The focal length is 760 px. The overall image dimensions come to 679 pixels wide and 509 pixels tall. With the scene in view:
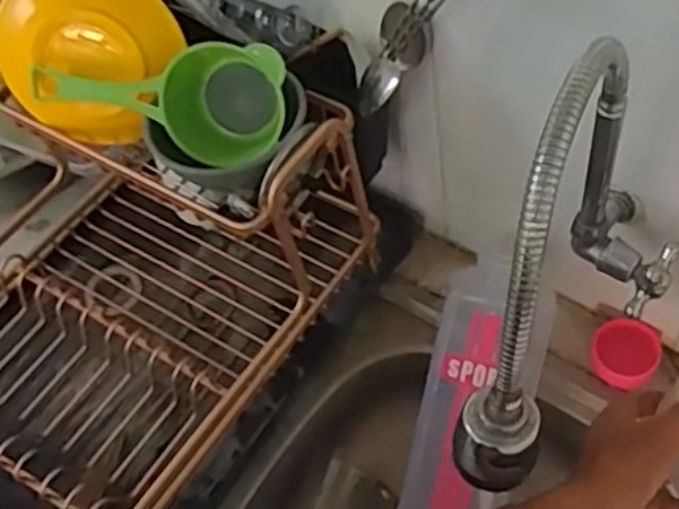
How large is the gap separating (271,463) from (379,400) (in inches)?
4.76

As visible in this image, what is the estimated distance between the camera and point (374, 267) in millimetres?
739

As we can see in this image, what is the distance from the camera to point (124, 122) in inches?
24.80

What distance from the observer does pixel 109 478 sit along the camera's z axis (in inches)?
24.87

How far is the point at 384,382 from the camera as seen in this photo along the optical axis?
75.1cm

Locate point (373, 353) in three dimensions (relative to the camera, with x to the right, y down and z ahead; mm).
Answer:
(35, 99, 763)

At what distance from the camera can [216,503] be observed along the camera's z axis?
2.217 feet

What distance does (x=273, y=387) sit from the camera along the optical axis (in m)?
0.694

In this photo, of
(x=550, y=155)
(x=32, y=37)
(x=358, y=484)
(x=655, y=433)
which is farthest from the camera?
(x=358, y=484)

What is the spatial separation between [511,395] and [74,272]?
0.552 metres

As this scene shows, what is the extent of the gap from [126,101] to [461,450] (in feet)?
1.208

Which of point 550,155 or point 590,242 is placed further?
point 590,242

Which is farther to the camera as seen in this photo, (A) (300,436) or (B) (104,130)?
(A) (300,436)

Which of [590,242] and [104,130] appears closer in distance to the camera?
[590,242]

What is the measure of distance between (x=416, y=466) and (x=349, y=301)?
167mm

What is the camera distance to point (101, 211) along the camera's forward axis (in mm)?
834

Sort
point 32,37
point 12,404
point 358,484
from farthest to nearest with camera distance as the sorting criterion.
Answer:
point 358,484, point 12,404, point 32,37

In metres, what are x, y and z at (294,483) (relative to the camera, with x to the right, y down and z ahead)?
(-0.040, 0.212, 0.715)

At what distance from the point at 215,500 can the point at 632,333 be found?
1.314ft

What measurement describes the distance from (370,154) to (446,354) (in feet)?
0.601

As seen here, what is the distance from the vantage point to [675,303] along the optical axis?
67.1cm

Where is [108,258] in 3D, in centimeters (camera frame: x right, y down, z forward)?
(-23.3, 0.5, 83.4)

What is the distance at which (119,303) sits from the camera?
0.788 meters
